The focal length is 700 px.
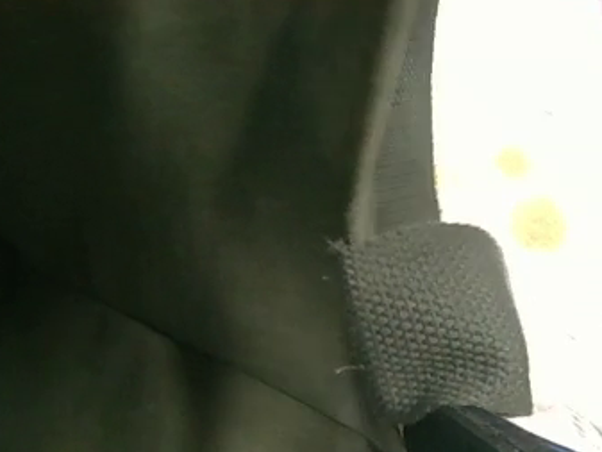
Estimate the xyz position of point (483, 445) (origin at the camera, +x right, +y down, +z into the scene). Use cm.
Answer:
(2.8, 3.4, 10.9)

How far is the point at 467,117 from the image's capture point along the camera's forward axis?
434mm

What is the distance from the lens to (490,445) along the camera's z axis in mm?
107

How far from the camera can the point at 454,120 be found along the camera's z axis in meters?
0.43

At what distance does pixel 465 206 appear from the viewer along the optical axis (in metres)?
0.41

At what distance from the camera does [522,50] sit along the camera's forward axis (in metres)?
0.46

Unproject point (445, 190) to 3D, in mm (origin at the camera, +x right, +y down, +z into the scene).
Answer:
(79, -19, 411)

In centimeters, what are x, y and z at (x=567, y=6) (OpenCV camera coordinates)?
(16.2, -13.4, 47.7)

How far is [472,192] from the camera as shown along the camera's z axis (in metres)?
0.41

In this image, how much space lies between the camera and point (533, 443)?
107mm

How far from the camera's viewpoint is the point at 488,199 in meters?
0.41

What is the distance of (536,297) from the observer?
383mm
